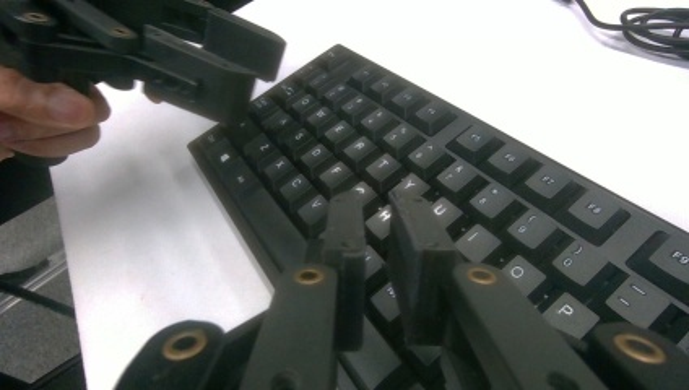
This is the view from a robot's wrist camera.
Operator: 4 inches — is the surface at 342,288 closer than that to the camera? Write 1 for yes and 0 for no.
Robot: 1
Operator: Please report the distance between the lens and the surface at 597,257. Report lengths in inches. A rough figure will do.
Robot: Looks like 5 inches.
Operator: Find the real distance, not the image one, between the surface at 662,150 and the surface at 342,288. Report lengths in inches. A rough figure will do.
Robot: Around 7 inches, point to point.
